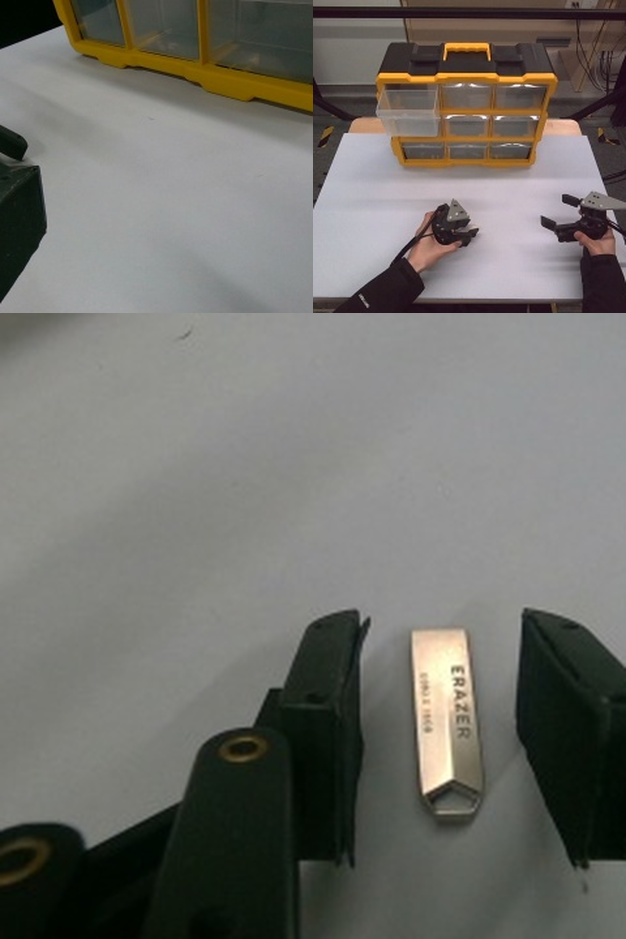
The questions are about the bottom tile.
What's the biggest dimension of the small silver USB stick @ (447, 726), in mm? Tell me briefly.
Measured along its longest side, the small silver USB stick @ (447, 726) is about 38 millimetres.
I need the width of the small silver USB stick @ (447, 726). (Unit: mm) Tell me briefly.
Measured across, the small silver USB stick @ (447, 726) comes to 12 millimetres.
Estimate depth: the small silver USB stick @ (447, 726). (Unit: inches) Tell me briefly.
The camera sees the small silver USB stick @ (447, 726) at a depth of 4.3 inches.
